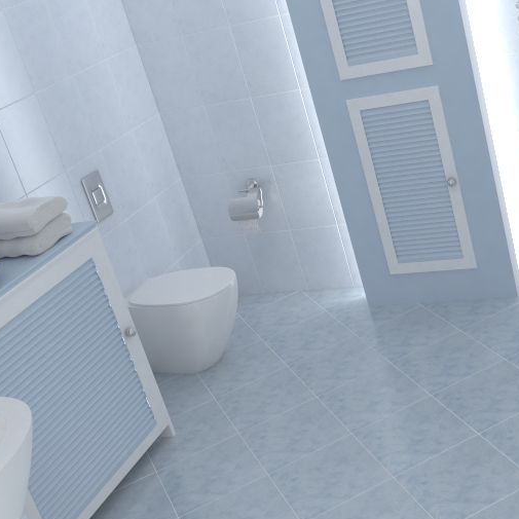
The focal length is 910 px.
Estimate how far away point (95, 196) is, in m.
3.887
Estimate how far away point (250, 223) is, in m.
4.276
